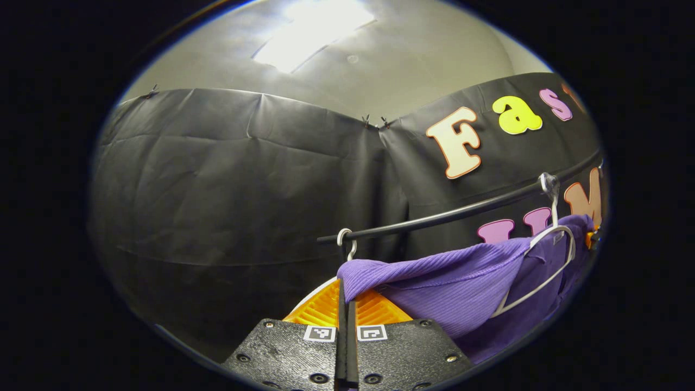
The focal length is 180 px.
Query: Given the black horizontal rail at [467, 209] and the spot at [474, 127], return the one closer to the camera.
A: the black horizontal rail at [467, 209]
B: the spot at [474, 127]
Result: A
Query: Find the depth of the spot at [400, 176].
A: 40.9 centimetres
B: 173.3 centimetres
C: 356.7 centimetres
D: 84.2 centimetres
Result: D
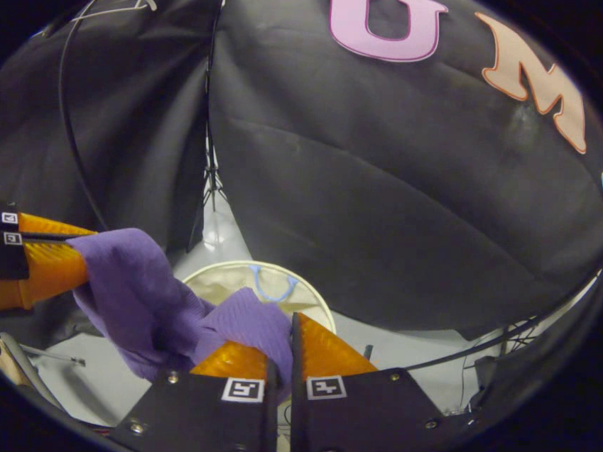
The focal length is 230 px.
Query: Given the spot at [349, 255] and the spot at [431, 195], return the one closer to the camera.
A: the spot at [349, 255]
B: the spot at [431, 195]
Result: B
Query: Find the depth of the spot at [274, 217].
A: 46.2 centimetres
B: 76.3 centimetres
Result: B
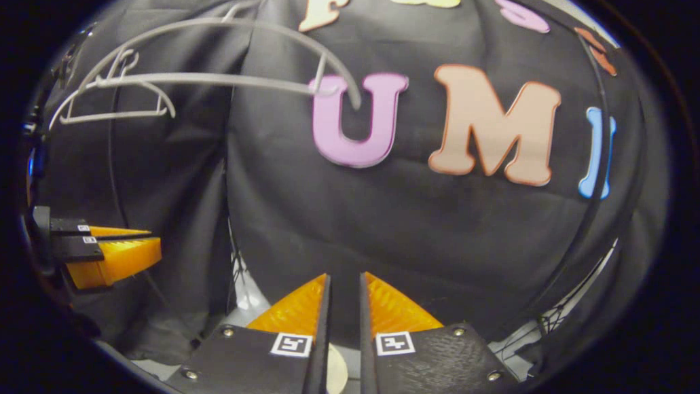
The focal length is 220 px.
Query: Given the spot at [466, 125] and the tripod leg at [238, 271], return the one closer to the camera.
A: the tripod leg at [238, 271]
B: the spot at [466, 125]
Result: B
Query: Find the depth of the spot at [285, 74].
A: 28.1 centimetres
B: 13.3 centimetres
C: 6.3 centimetres
D: 59.3 centimetres
Result: D
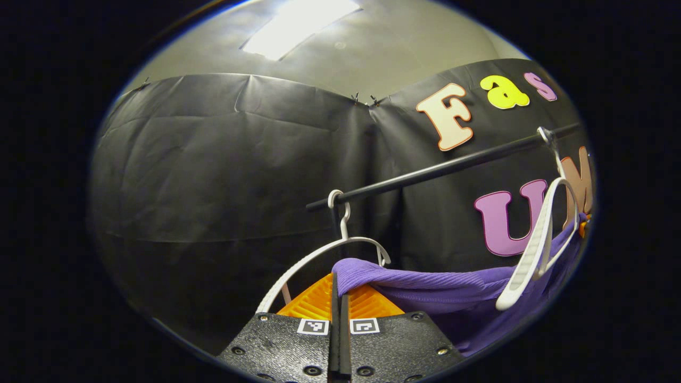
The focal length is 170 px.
Query: Given the spot at [239, 190] and the black rail at [452, 166], return the one closer to the camera.
A: the black rail at [452, 166]
B: the spot at [239, 190]
Result: A
Query: Find the depth of the spot at [247, 242].
A: 29.1 centimetres
B: 43.6 centimetres
C: 65.3 centimetres
D: 19.4 centimetres
Result: A
